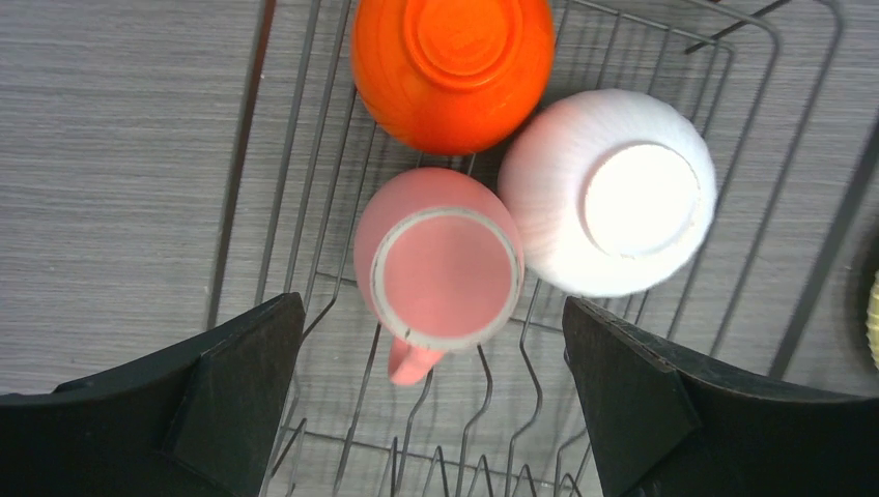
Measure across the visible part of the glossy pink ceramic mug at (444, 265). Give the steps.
Real size ~ 6.3 cm
Opposite edges: (363, 293), (519, 240)
Size in pixels = sqrt((519 - 363)**2 + (293 - 240)**2) = 165 px
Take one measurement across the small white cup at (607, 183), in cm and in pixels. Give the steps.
Real size ~ 10.7 cm
Opposite edges: (573, 95), (649, 287)
Size in pixels = sqrt((649 - 573)**2 + (287 - 95)**2) = 206 px
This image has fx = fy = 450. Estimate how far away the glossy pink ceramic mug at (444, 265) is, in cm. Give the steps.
Depth = focal length * real size / size in pixels = 450 * 6.3 / 165 = 17.2 cm
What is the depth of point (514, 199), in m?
0.231
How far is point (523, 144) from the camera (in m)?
0.232
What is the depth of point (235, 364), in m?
0.101
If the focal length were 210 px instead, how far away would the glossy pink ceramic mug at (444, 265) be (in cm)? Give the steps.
Depth = focal length * real size / size in pixels = 210 * 6.3 / 165 = 8.0 cm
